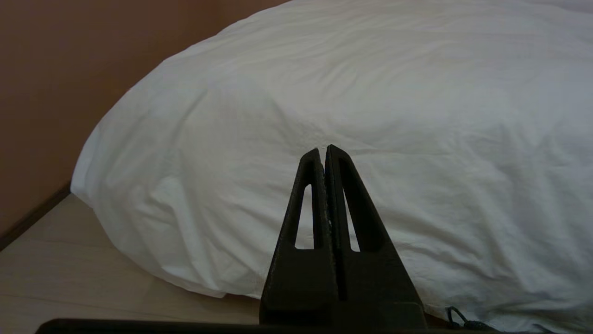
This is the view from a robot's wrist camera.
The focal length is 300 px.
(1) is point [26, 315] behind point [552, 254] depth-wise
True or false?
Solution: True
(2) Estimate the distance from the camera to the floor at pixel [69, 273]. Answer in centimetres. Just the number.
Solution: 92
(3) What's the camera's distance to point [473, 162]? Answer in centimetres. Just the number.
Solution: 46
